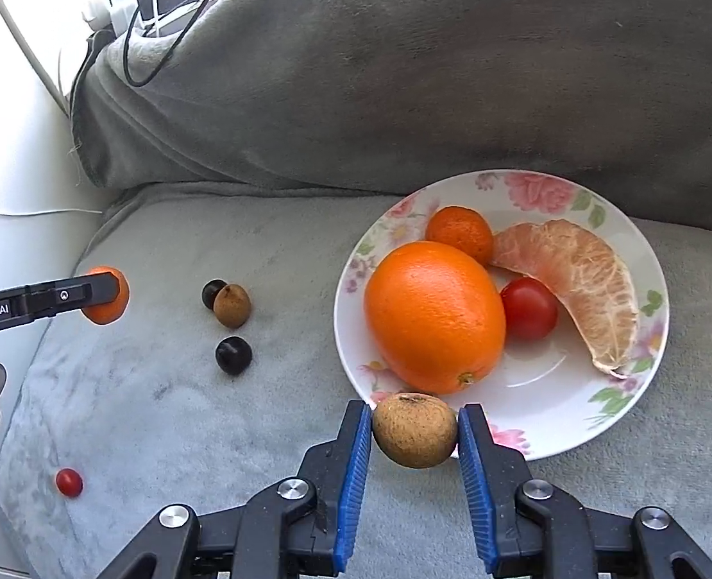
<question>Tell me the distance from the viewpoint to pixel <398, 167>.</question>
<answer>About 0.275 m</answer>
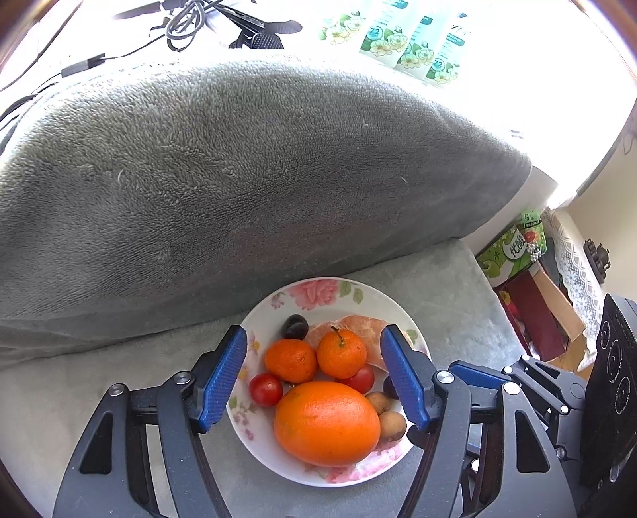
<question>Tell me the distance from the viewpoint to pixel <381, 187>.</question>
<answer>About 0.145 m</answer>
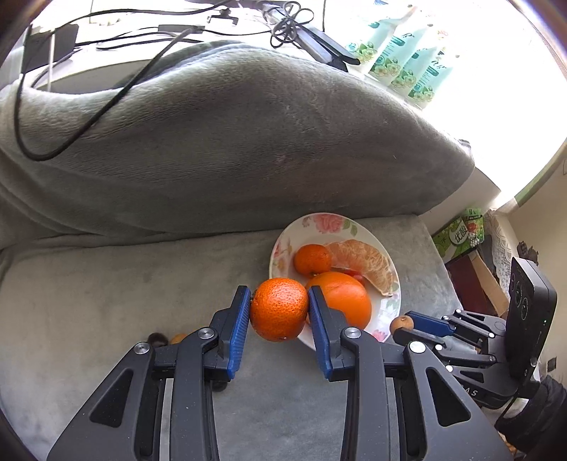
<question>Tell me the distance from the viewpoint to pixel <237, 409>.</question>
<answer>About 0.156 m</answer>
